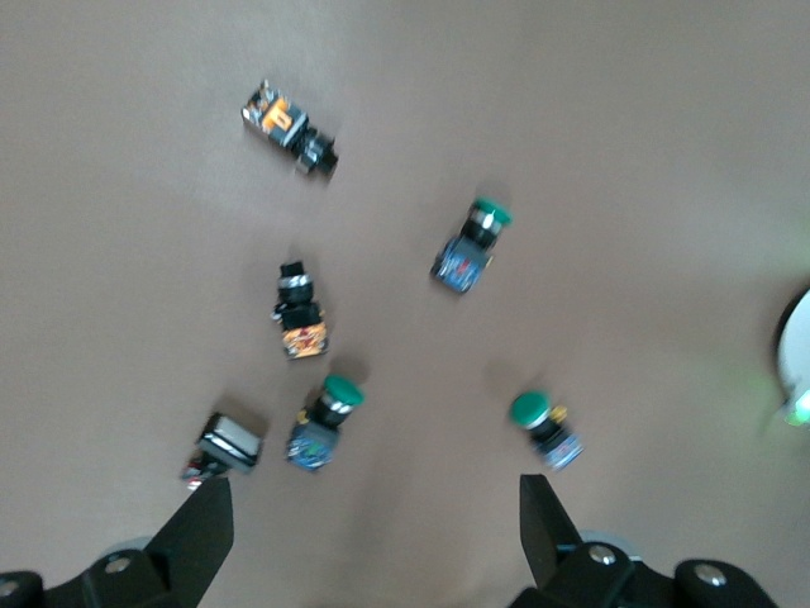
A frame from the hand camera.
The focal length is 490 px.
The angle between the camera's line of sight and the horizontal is 73 degrees.
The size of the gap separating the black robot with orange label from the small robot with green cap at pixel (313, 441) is 16.3 cm.
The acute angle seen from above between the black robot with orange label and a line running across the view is 39 degrees.
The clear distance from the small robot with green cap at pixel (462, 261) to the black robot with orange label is 11.0 cm.
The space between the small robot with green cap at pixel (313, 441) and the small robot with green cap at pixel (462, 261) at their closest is 11.3 cm.
